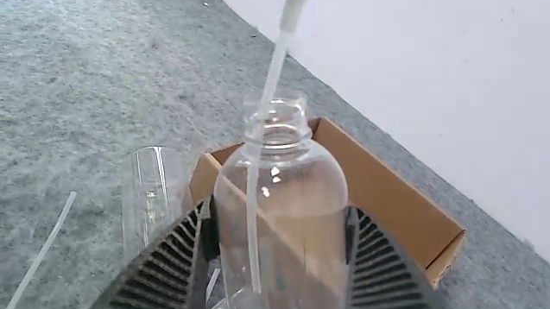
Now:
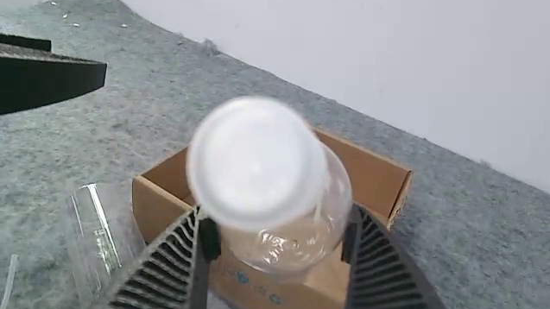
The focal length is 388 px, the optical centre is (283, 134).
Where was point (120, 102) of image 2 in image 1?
[190, 75]
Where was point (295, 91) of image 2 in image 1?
[353, 115]
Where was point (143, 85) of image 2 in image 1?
[213, 66]
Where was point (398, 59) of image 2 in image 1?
[470, 114]
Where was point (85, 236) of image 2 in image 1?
[137, 193]
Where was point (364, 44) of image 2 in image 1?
[439, 89]
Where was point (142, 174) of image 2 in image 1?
[211, 153]
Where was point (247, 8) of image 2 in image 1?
[330, 21]
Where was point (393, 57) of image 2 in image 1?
[465, 110]
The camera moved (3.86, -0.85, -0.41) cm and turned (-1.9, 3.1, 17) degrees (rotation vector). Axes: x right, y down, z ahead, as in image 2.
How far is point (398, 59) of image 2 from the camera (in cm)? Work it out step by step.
Match in image 1: (470, 114)
Lens distortion: small
Without the rotation = (470, 114) rotated by (1.9, -3.1, -17) degrees = (430, 52)
Parallax in x = 430 − 398 = 32 px
Pixels from centre = 430 − 283 = 147 px
Depth = (focal length × move right − pixels from centre × move ahead) ÷ parallax = (388 × 3.86 − 147 × (-0.41)) ÷ 32 = (1497.68 − (-60.27)) ÷ 32 = 1557.95 ÷ 32 = 48.7 cm
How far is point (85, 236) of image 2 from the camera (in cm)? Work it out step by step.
Match in image 1: (137, 193)
Lens distortion: small
Without the rotation = (137, 193) rotated by (1.9, -3.1, -17) degrees = (136, 225)
Parallax in x = 136 − 85 = 51 px
Pixels from centre = 136 − 283 = -147 px
Depth = (focal length × move right − pixels from centre × move ahead) ÷ parallax = (388 × 3.86 − (-147) × (-0.41)) ÷ 51 = (1497.68 − 60.27) ÷ 51 = 1437.41 ÷ 51 = 28.2 cm
